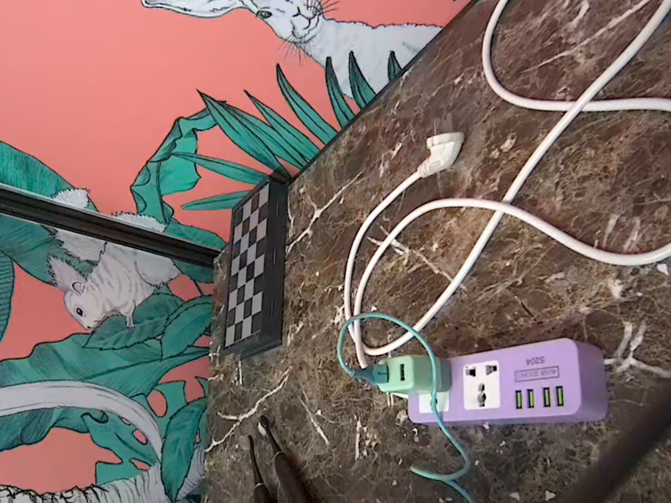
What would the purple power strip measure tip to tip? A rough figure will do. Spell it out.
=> Eleven centimetres.
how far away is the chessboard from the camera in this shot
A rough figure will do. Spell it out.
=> Eighty-one centimetres.
